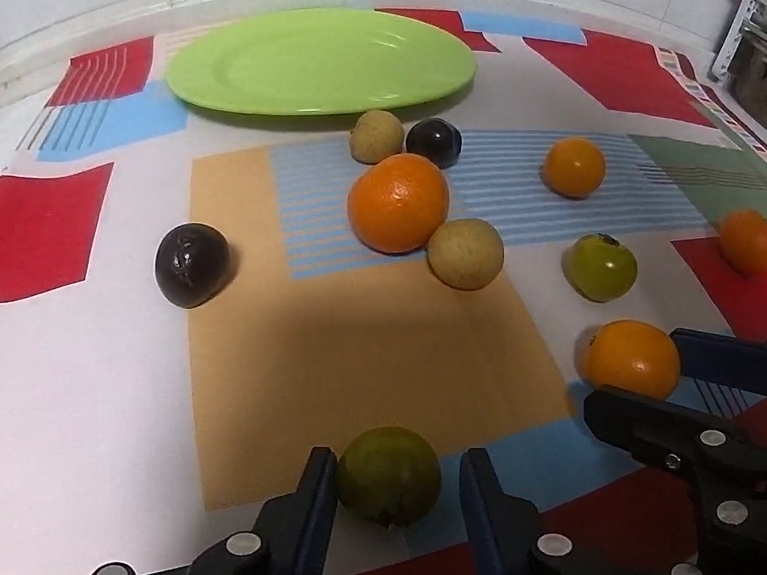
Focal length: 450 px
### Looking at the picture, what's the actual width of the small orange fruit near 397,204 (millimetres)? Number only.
40

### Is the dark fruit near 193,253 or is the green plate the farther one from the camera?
green plate

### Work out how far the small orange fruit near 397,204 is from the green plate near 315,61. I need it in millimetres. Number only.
205

